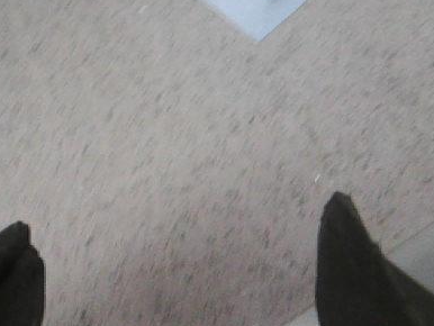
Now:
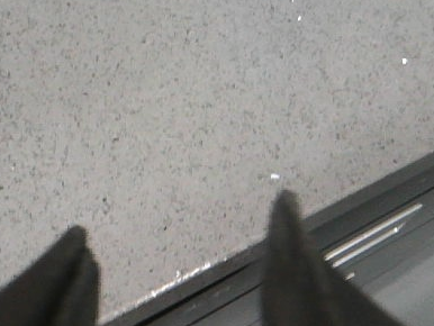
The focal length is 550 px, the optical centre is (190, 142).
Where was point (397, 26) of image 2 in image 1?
[390, 65]
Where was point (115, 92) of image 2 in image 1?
[82, 186]
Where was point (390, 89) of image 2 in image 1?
[387, 147]
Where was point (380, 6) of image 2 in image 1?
[370, 41]
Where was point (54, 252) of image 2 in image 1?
on the gripper
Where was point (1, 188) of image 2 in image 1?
out of view
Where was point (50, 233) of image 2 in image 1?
out of view
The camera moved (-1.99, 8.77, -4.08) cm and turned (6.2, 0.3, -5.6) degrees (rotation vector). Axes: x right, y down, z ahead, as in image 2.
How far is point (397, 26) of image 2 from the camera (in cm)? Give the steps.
In image 1: (390, 65)
Lens distortion: small
With the camera's turn undone = (390, 65) rotated by (-6.2, -0.3, 5.6) degrees = (389, 144)
Shift in y = 144 - 26 = 118 px
Pixels from centre = 144 - 142 = 2 px
Depth = (focal length · move down - pixels from centre · move ahead) / shift = (550 · 8.77 - 2 · (-4.08)) / 118 = (4823.5 - (-8.16)) / 118 = 4831.66 / 118 = 40.9 cm
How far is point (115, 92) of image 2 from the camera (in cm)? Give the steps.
In image 1: (82, 186)
Lens distortion: small
With the camera's turn undone = (82, 186) rotated by (-6.2, -0.3, 5.6) degrees = (71, 236)
Shift in y = 236 - 92 = 144 px
Pixels from centre = 236 - 142 = 94 px
Depth = (focal length · move down - pixels from centre · move ahead) / shift = (550 · 8.77 - 94 · (-4.08)) / 144 = (4823.5 - (-383.52)) / 144 = 5207.02 / 144 = 36.2 cm
